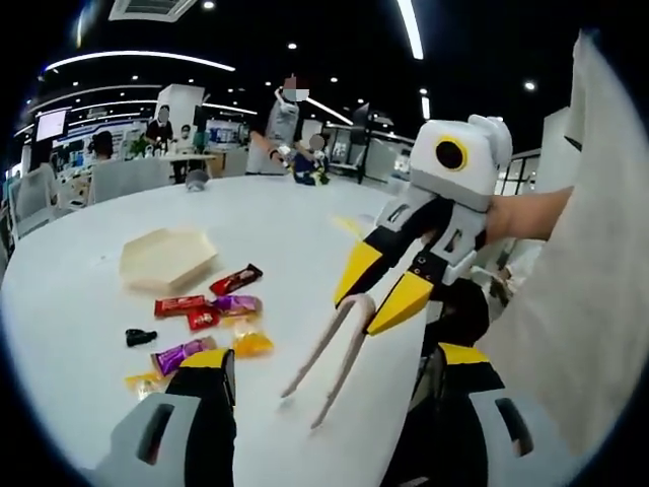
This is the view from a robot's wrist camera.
- Can you tell if the point at (167,160) is closer to the camera than the dark red bar located at (236,279)?
[a] No
[b] Yes
- [a]
- Identify the one closer to the camera: the beige hexagonal container located at (167,254) or the point at (365,349).
[a] the point at (365,349)
[b] the beige hexagonal container located at (167,254)
- [a]
- Is the distance from the camera to the white table located at (284,218) smaller than the distance from the camera to the purple sweet located at (238,302)?
[a] Yes
[b] No
- [b]
